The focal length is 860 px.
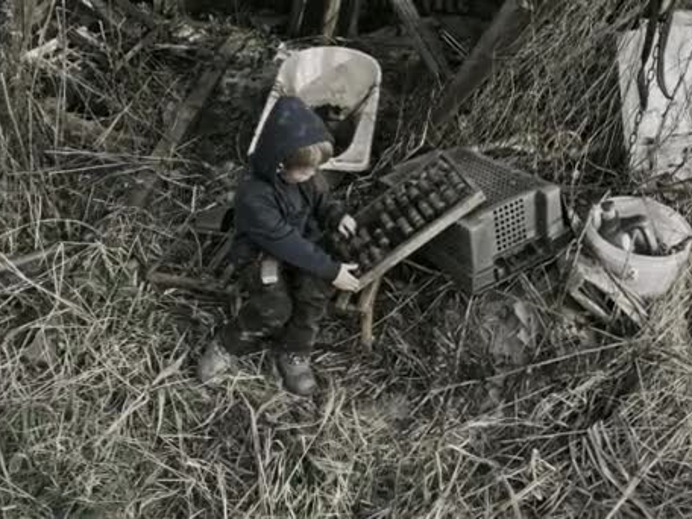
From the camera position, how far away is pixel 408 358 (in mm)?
3314

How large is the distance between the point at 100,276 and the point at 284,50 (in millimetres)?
1672

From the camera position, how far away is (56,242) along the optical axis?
11.8ft

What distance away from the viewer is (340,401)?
320 cm

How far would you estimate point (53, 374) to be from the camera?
10.6 ft

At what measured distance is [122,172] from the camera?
12.8 feet

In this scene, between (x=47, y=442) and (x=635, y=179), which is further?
(x=635, y=179)

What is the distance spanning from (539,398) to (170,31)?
9.28ft

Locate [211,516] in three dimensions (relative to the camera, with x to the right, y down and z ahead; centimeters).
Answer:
(-46, 88, 296)

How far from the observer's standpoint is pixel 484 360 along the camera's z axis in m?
3.26

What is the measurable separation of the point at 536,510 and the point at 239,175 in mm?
1984

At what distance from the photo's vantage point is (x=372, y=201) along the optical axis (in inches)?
131

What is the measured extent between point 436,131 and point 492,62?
422 millimetres

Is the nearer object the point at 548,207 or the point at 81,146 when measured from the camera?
the point at 548,207

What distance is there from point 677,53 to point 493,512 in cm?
212

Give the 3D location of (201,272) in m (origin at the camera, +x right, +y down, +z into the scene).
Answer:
(-0.60, 0.05, 3.56)

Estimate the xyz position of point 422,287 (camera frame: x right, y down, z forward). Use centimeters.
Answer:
(31, 11, 342)

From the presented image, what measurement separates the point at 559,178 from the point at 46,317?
217cm

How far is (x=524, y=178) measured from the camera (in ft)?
10.7

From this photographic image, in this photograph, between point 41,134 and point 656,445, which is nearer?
point 656,445

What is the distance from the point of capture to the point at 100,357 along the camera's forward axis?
3256 mm
